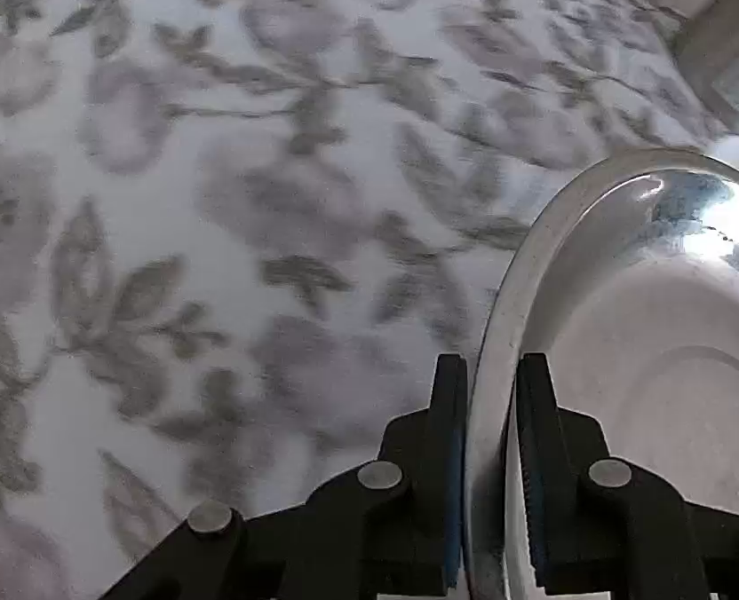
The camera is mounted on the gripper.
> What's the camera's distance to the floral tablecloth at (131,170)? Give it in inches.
8.2 inches.
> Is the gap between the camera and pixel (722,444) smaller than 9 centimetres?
No.
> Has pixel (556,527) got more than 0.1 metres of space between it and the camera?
No.
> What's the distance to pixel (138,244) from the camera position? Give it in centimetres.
20.0 centimetres.
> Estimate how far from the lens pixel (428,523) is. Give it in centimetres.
7.6 centimetres.
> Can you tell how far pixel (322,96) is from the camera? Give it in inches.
9.9 inches.
